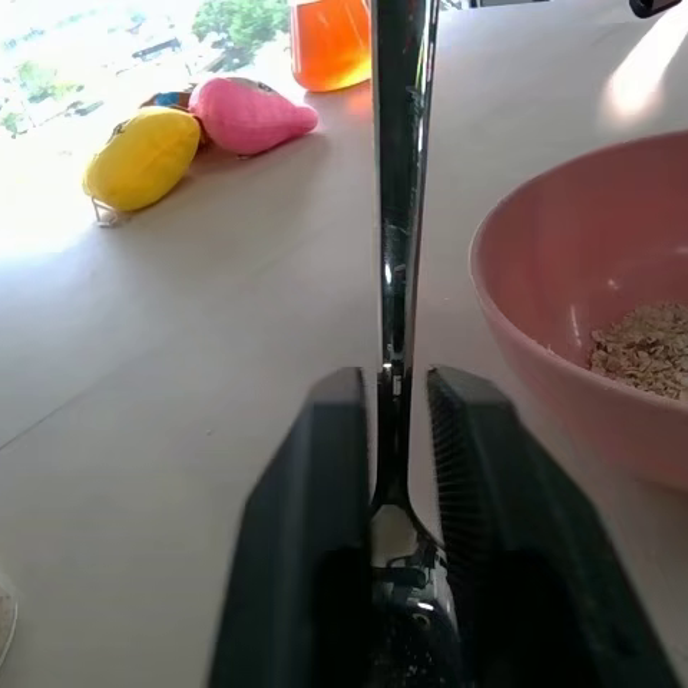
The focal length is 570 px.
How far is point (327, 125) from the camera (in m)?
0.454
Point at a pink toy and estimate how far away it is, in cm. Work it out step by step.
Pixel: (245, 118)
Opposite edges: (193, 91), (289, 139)
Apparent size = √((289 − 193)² + (139 − 91)²) = 107 px
Physical size ≈ 8.3 cm
Distance = focal length × physical size / apparent size = 570 × 8.3 / 107 = 44.2 cm
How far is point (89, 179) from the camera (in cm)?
42.3
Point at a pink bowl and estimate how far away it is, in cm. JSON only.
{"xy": [564, 225], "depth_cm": 18.3}
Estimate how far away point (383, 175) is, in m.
0.084
